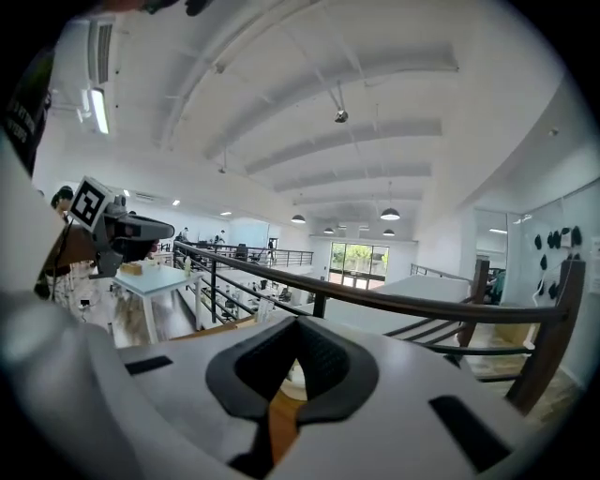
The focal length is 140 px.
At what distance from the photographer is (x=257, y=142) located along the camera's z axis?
9.979 feet

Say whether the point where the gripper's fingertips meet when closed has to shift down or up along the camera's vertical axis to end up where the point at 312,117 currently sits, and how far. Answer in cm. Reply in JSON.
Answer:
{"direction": "up", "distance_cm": 247.8}

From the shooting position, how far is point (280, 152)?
11.375 ft

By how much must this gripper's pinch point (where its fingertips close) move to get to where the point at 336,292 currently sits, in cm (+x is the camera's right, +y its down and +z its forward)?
(19.0, 20.3, 58.8)

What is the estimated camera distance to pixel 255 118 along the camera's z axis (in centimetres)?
214.5

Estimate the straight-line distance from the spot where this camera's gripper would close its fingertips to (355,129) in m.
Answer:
3.493

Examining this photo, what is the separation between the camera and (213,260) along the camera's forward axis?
4.828 feet

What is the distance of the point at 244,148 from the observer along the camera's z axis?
10.597 feet

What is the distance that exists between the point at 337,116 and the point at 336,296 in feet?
6.567

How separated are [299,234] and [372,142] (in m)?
4.769

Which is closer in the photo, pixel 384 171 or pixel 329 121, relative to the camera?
pixel 329 121

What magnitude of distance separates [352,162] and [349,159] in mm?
186

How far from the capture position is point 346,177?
13.328ft

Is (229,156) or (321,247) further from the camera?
(321,247)

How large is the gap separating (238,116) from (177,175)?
3.254 meters

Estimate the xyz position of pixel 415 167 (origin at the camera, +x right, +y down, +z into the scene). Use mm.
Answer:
(3163, -2064, 2982)

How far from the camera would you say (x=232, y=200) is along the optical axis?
4496 mm

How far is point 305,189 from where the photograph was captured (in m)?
5.299

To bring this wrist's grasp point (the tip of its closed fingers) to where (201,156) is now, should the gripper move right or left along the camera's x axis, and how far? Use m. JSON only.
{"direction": "left", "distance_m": 2.932}

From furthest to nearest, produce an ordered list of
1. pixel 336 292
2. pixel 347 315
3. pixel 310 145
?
pixel 310 145
pixel 347 315
pixel 336 292

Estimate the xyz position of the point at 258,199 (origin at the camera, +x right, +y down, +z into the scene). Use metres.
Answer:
(-1.586, -1.623, 5.072)

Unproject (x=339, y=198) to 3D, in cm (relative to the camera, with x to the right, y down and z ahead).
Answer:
(155.1, -174.2, 533.8)

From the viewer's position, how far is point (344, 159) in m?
3.421

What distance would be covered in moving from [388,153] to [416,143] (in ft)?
2.307

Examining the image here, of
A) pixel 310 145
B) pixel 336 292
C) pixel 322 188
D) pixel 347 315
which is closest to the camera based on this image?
pixel 336 292

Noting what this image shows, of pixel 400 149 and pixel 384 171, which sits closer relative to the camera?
pixel 400 149

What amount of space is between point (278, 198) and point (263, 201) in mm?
689
